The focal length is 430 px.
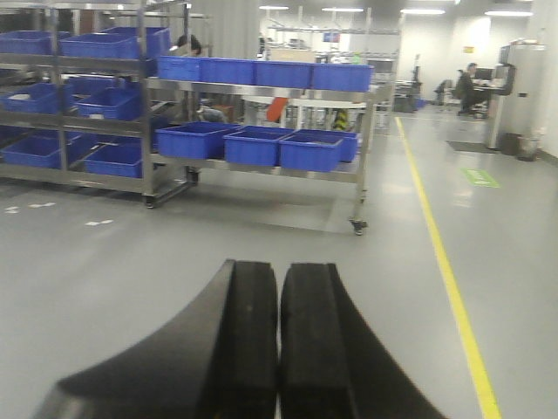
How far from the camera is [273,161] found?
99.01 inches

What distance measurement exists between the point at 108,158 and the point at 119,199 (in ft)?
1.00

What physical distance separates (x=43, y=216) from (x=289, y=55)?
5.920ft

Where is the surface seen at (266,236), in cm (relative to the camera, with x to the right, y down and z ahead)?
(-1.2, 27.4, 252.7)

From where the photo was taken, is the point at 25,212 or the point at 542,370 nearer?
the point at 542,370

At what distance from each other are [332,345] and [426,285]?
2.14m

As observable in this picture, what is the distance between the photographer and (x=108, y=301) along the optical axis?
179.5cm

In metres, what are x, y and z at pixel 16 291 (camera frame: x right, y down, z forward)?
(-1.060, 0.425, 1.844)

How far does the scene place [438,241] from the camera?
258.6 centimetres

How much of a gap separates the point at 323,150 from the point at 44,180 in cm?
192.3

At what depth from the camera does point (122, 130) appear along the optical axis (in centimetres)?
274.9

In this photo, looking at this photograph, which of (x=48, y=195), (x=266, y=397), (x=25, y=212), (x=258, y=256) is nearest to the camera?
(x=266, y=397)

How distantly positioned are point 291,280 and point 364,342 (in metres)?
0.02

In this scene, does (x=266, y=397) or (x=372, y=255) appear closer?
(x=266, y=397)

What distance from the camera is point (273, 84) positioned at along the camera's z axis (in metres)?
2.49

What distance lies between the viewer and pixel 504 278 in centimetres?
217.0

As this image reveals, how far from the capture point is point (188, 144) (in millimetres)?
2608

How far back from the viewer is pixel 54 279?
195.0cm

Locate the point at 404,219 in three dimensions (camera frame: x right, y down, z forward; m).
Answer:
(0.912, 0.199, 2.929)

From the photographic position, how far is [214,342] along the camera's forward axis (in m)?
0.07

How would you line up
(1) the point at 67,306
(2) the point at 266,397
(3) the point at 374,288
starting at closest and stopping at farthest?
1. (2) the point at 266,397
2. (1) the point at 67,306
3. (3) the point at 374,288

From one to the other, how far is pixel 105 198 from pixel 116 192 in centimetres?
14.7
